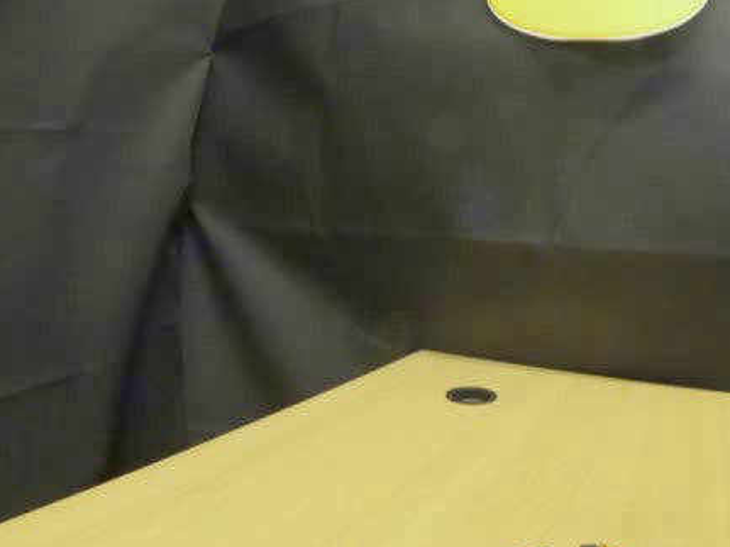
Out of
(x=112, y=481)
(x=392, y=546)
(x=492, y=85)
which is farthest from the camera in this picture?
(x=492, y=85)

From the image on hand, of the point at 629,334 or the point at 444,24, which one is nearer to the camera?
the point at 629,334

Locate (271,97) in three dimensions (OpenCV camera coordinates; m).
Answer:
(-0.174, -0.323, 0.865)

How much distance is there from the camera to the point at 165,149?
86.8cm

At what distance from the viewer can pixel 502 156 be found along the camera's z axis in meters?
0.711

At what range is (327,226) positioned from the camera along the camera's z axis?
86.0 centimetres

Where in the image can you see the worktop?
(283, 512)

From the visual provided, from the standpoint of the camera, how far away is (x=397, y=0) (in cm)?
75.8

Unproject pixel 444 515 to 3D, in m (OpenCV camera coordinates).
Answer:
(0.045, 0.191, 0.349)

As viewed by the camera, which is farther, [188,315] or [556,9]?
[188,315]

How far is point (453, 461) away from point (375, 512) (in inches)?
4.46

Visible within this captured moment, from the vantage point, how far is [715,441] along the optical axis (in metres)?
0.443

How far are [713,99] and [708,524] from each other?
57.1 cm

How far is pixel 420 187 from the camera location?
77.5 centimetres

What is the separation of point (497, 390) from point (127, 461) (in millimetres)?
662

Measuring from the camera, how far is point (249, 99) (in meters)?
0.880

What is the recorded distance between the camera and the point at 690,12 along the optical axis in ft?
1.820

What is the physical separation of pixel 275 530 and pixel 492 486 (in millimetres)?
176
